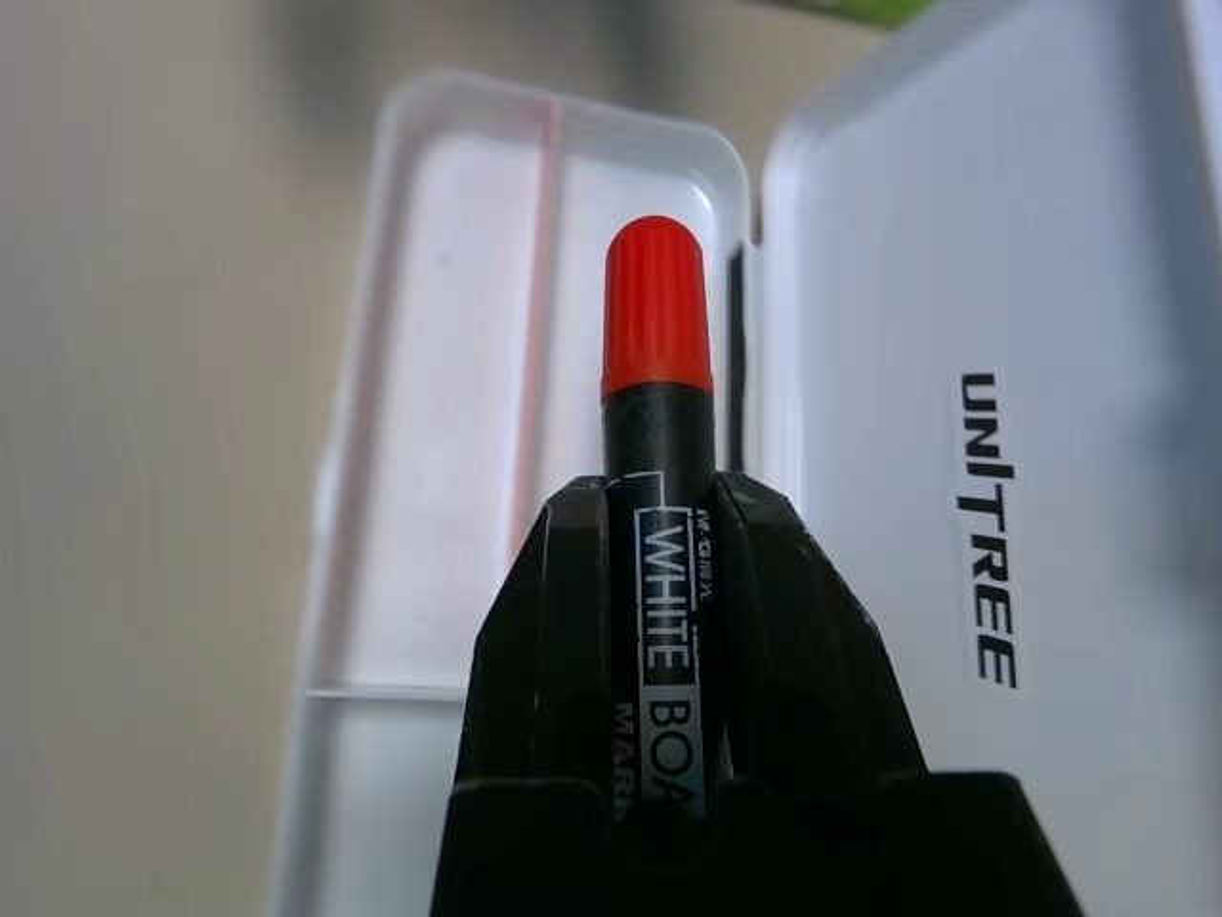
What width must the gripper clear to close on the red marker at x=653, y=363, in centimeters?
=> 1.4 centimeters
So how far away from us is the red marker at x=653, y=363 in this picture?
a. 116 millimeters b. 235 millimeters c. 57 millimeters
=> a. 116 millimeters
